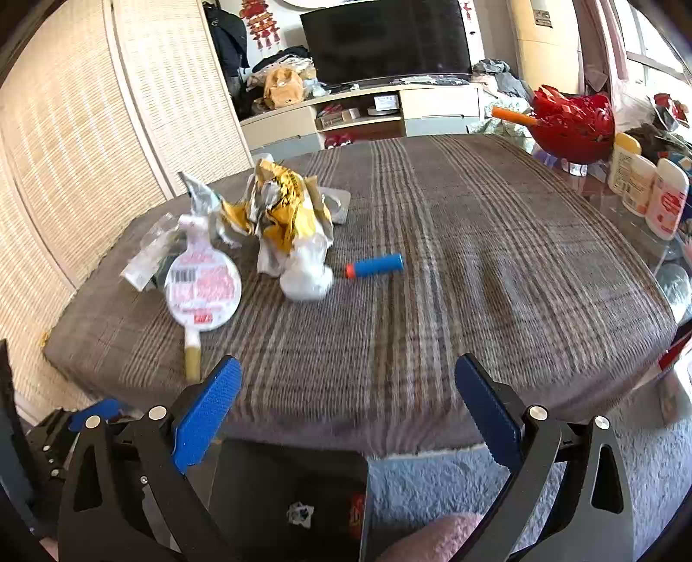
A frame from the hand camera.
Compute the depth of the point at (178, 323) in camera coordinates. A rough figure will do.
Around 9 in.
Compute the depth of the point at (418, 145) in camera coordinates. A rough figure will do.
Around 17 in.
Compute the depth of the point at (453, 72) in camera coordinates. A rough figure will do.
Around 49 in.
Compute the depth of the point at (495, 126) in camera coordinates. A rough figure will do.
Around 44 in.
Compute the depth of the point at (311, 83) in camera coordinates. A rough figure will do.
Around 51 in.
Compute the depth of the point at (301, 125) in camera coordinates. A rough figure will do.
Around 52 in.
